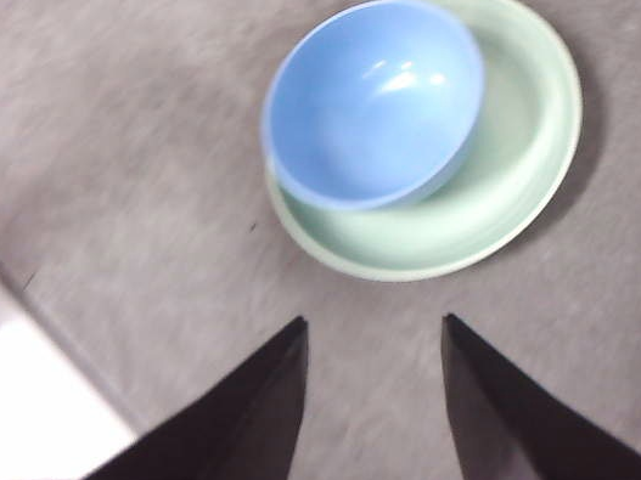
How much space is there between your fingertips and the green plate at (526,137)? 23.0 cm from the fingertips.
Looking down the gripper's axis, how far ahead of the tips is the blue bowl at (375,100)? Estimated 26.8 cm.
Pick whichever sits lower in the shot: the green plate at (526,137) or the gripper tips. In the shot, the gripper tips appear lower than the green plate at (526,137).
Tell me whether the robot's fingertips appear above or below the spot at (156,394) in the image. The robot's fingertips appear above the spot at (156,394) in the image.
